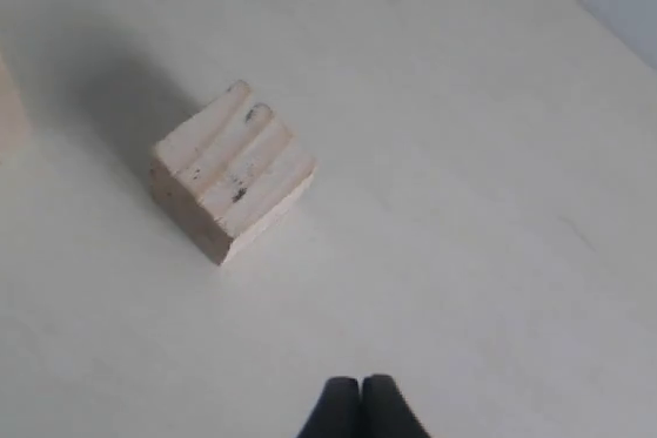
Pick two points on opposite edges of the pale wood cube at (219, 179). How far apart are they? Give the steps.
Physical span ≈ 6.6 cm
Opposite edges: (173, 219), (284, 124)
Span in pixels = √((284 - 173)² + (219 - 124)²) = 146 px
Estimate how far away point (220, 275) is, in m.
0.270
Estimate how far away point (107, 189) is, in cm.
26.3
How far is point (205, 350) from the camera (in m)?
0.260
